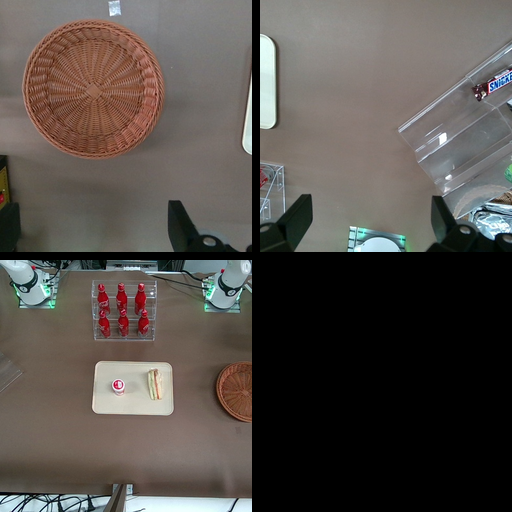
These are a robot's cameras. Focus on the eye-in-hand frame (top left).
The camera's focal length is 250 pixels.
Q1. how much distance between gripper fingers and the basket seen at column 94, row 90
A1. 0.419 meters.

